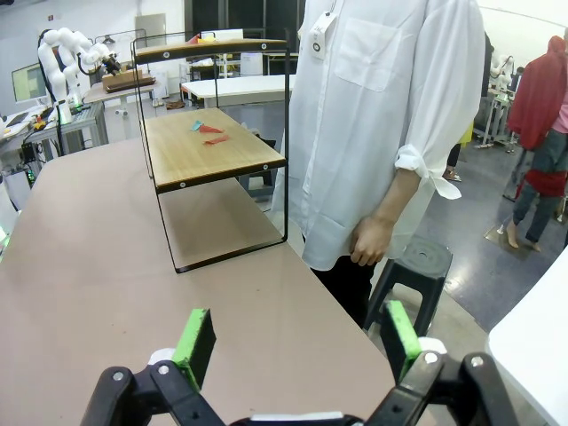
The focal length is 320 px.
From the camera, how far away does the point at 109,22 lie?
12.795ft

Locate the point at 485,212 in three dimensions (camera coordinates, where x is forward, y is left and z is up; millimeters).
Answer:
(2259, -1634, 78)

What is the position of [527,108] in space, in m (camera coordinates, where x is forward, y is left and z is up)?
(1.427, -1.448, 0.677)

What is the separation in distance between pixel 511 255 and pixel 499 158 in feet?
7.219

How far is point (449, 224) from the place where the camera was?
6.925ft

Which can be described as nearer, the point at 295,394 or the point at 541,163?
the point at 295,394

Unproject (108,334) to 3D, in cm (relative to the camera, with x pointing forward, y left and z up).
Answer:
(39.2, 25.4, -16.1)

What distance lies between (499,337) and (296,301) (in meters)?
0.327

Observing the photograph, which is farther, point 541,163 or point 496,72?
point 496,72

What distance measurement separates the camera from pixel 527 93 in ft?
4.602

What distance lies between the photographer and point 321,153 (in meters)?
0.683

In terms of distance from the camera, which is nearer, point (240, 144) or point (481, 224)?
point (240, 144)

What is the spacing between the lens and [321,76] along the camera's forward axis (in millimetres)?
646

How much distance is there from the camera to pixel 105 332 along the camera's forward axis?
1.291ft

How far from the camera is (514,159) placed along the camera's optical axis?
3413mm

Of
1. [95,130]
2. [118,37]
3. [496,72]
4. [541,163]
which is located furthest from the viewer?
[118,37]

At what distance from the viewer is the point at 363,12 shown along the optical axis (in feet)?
1.671

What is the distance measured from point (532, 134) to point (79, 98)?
11.042 ft

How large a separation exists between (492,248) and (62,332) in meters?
2.308

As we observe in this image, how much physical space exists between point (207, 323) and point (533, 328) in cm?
53.6

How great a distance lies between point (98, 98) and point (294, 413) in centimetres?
225.4

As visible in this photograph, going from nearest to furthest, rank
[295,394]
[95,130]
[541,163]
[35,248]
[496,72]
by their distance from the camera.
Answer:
1. [295,394]
2. [35,248]
3. [541,163]
4. [95,130]
5. [496,72]

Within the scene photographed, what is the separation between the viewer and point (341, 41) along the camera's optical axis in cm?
56.7
